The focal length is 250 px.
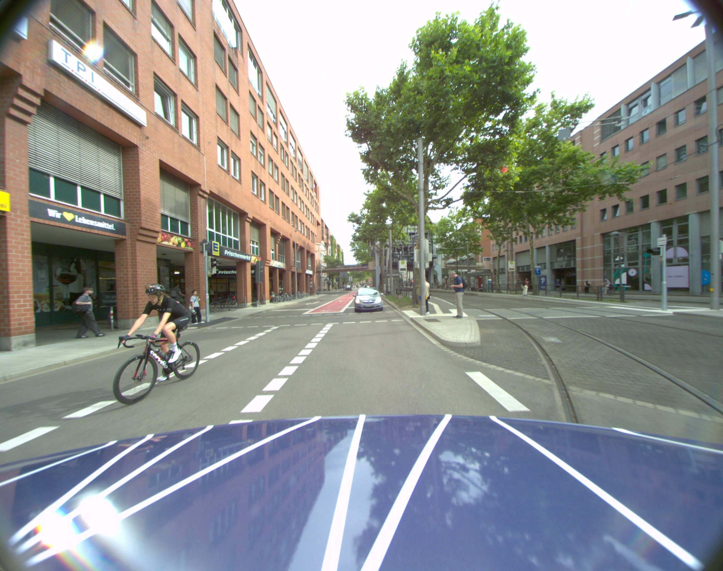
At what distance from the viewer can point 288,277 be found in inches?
1219

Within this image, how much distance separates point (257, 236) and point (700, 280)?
123ft

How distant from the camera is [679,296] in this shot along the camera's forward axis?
70.8 ft

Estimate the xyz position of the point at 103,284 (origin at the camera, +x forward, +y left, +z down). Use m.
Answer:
(13.18, 13.45, -0.21)

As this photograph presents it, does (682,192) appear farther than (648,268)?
No

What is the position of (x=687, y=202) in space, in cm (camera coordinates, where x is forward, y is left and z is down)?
(2118, -2708, -712)

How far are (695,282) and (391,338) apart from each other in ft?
96.9

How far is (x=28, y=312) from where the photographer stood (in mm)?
7215

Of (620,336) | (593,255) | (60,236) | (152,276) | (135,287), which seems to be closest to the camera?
(620,336)

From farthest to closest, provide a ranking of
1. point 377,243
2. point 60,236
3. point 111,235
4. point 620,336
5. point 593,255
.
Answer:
1. point 377,243
2. point 593,255
3. point 111,235
4. point 60,236
5. point 620,336

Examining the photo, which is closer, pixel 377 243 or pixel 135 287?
pixel 135 287

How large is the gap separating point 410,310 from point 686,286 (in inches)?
1007

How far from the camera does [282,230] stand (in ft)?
90.8

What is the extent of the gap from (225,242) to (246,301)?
4796mm

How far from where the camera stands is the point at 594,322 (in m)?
9.82

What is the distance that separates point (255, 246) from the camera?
2262 cm

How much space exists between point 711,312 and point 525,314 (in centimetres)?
770

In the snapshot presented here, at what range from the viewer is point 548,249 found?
37465mm

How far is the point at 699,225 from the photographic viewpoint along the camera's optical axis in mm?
20640

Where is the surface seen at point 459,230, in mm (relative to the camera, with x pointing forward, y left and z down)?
(46061, -17559, -10387)

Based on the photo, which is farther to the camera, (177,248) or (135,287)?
(177,248)

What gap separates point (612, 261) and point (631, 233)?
3.40m

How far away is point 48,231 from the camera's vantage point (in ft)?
25.8
